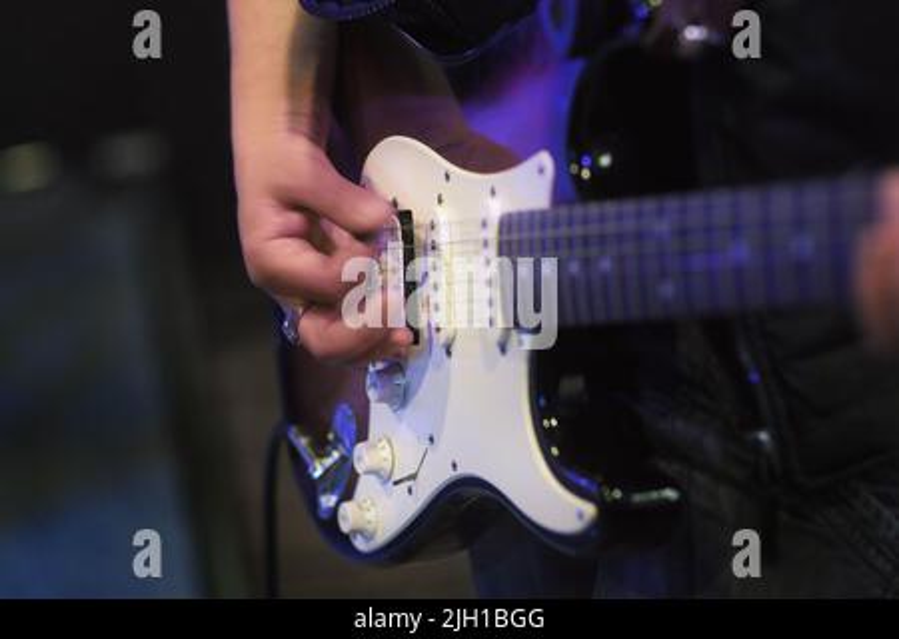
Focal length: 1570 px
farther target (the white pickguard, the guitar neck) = The white pickguard.
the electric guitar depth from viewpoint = 88.4 centimetres.
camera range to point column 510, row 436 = 87.3 centimetres.
